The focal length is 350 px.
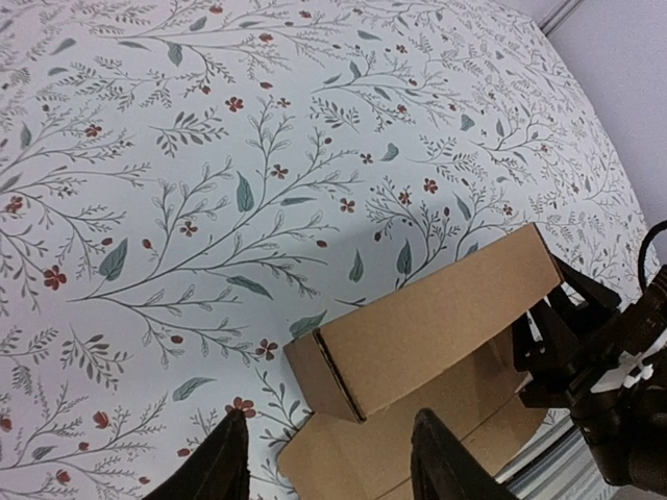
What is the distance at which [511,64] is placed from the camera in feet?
1.607

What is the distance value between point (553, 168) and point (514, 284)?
0.326 m

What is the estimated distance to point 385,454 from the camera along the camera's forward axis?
0.233 metres

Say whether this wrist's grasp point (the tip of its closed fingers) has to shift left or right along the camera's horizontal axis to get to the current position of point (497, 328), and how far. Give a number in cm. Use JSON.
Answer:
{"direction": "right", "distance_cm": 9.6}

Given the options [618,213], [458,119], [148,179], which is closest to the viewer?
[148,179]

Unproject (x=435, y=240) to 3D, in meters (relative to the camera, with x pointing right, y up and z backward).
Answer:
(0.095, 0.004, -0.312)

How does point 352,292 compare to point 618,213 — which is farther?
point 618,213

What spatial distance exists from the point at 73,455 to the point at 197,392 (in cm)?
10.6

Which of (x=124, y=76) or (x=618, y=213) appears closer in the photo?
(x=124, y=76)

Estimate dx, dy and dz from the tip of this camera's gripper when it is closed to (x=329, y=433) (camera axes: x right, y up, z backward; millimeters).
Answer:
(-1, -81, -135)

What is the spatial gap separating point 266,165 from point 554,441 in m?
0.403

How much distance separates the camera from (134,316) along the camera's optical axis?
0.704 feet

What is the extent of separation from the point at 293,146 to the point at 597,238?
0.440 meters

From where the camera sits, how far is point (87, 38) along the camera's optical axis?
267 millimetres

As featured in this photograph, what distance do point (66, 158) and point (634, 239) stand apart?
783mm

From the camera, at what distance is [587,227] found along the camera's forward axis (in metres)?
0.410

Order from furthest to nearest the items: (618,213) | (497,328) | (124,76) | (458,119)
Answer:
1. (618,213)
2. (458,119)
3. (124,76)
4. (497,328)

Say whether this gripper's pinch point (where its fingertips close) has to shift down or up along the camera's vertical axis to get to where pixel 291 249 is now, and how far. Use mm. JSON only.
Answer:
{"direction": "up", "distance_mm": 49}

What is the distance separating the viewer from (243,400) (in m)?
0.220

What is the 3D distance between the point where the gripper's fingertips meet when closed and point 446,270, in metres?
0.124

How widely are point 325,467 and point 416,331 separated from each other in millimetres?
130

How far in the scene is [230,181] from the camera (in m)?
0.269

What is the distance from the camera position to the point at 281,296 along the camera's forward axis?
253 millimetres

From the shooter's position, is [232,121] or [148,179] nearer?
[148,179]

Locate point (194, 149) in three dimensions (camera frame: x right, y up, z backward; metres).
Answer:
(-0.110, 0.078, -0.268)

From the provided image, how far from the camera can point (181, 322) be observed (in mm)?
224

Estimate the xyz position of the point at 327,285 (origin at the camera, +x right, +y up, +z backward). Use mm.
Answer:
(-2, -31, -266)
